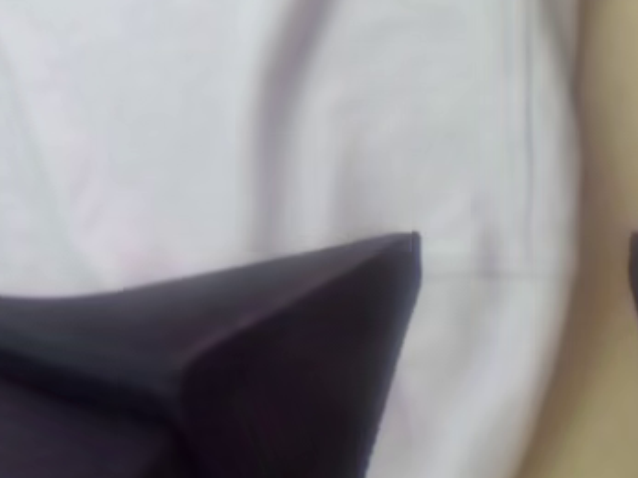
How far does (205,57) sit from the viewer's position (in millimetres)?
261

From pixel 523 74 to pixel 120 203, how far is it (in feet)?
0.615

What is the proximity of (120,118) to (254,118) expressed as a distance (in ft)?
0.275

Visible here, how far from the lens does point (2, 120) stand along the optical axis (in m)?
0.348

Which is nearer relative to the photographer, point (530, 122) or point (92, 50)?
point (530, 122)

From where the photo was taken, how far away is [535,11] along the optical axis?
0.188 meters

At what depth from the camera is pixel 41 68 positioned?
1.084 ft

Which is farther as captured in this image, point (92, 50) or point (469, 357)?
point (92, 50)

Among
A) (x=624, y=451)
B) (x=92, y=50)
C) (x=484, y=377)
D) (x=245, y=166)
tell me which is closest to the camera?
(x=624, y=451)

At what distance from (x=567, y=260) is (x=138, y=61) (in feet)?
0.691

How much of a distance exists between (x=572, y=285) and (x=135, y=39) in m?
0.225

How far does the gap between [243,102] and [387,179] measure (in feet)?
0.233

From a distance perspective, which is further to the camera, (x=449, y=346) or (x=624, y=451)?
(x=449, y=346)

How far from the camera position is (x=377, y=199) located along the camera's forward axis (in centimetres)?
21.4

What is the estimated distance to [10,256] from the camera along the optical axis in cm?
33.5

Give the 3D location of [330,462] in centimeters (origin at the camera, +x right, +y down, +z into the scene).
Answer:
(0.0, 3.1, 8.4)

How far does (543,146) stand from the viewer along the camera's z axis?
18.5cm

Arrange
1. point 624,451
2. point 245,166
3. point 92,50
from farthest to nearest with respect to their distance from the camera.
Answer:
point 92,50 > point 245,166 > point 624,451

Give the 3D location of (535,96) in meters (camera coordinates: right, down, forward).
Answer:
(0.068, -0.045, 0.187)

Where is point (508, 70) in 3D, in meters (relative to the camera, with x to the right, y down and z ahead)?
(0.061, -0.054, 0.192)

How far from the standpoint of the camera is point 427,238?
204 mm

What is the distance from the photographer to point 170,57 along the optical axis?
10.75 inches

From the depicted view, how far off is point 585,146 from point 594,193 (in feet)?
0.050
